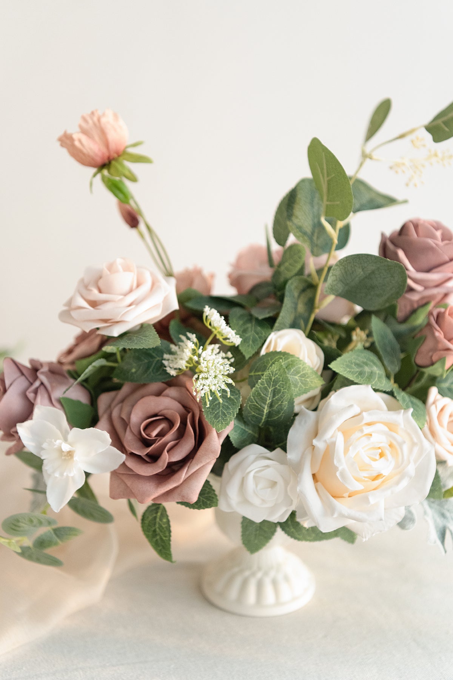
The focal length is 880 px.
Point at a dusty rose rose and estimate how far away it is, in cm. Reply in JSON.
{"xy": [159, 441], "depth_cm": 61.4}
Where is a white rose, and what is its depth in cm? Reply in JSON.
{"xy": [358, 461], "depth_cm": 60.0}
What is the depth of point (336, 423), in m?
0.597
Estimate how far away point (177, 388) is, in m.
0.645
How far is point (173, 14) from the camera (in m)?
1.004
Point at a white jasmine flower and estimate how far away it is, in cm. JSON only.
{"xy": [66, 453], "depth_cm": 61.8}
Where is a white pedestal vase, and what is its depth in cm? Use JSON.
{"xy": [256, 576], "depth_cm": 74.4}
